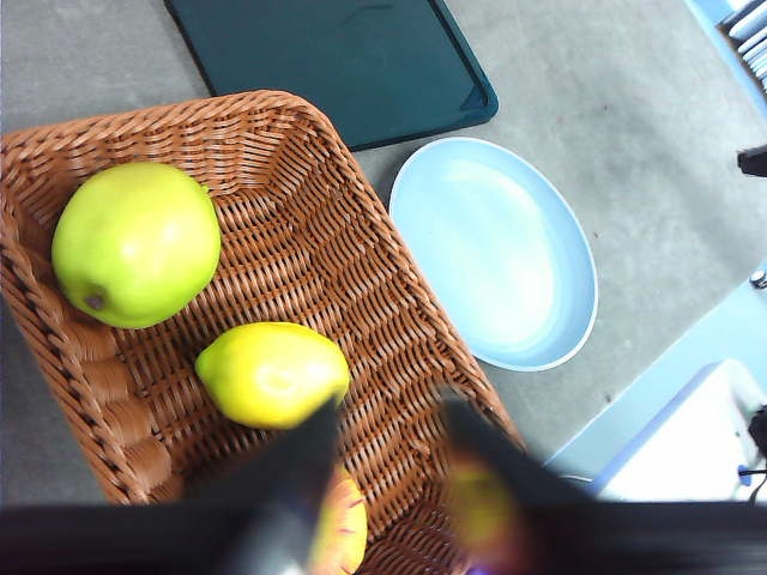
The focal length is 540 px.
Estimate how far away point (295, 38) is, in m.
0.44
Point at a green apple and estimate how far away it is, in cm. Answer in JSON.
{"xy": [137, 236], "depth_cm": 24.3}
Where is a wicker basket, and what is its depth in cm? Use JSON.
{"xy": [315, 256], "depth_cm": 36.2}
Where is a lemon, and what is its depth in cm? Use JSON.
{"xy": [267, 371], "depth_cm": 26.3}
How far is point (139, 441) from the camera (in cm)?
25.3
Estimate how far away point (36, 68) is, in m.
0.34
